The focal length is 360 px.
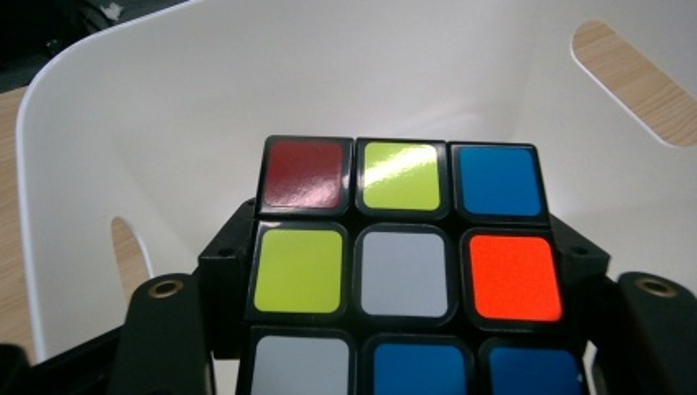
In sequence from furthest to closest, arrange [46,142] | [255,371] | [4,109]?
[4,109] → [46,142] → [255,371]

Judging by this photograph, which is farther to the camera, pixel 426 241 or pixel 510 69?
pixel 510 69

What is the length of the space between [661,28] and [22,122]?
26.1 cm

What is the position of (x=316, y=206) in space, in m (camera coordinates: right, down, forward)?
(-0.007, 0.002, 0.078)

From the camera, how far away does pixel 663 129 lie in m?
0.294

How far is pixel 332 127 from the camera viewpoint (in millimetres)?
242

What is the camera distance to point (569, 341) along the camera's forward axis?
2.52 inches

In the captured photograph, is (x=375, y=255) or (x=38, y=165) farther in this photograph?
(x=38, y=165)

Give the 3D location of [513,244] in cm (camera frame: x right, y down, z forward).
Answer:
(3.4, 0.9, 7.3)

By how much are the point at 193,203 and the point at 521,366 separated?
0.205 metres

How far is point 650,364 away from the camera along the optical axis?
2.00 inches

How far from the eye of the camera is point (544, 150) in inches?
10.04

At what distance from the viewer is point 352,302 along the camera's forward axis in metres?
0.068

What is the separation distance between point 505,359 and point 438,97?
23.5 cm

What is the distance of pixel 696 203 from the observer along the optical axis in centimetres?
17.8

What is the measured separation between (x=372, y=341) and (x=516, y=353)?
0.026 meters

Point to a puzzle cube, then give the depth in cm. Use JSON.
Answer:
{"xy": [403, 264], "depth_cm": 7.2}

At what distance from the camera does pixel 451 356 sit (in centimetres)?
6.3
